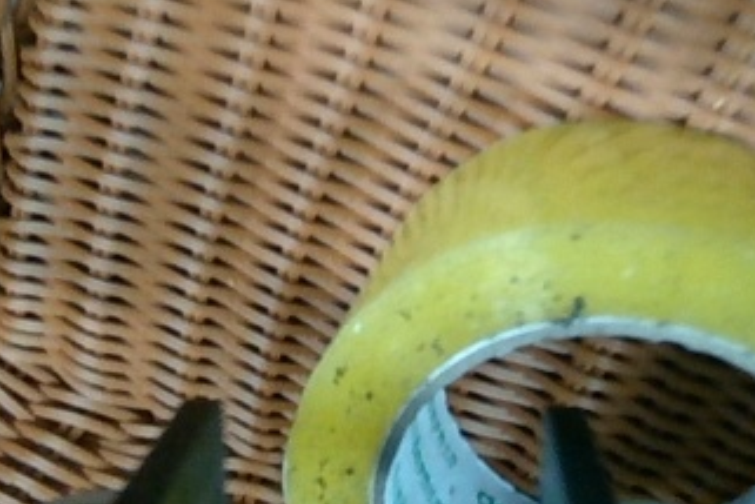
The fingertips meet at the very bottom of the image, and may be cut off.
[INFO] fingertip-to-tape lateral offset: 1.6 inches right
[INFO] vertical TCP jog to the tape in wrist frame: 2.0 inches up
